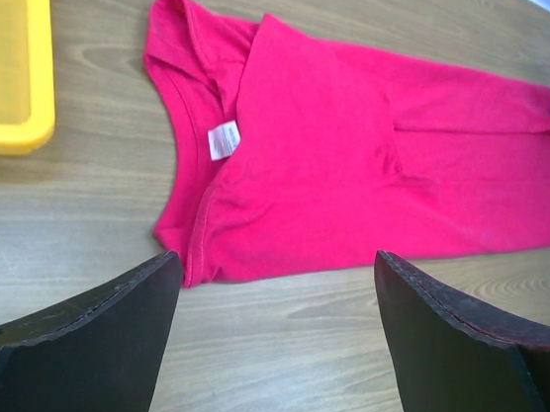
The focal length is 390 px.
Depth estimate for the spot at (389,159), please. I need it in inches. 16.4 in
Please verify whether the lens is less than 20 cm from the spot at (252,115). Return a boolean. false
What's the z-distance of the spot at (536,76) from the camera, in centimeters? 64.1 cm
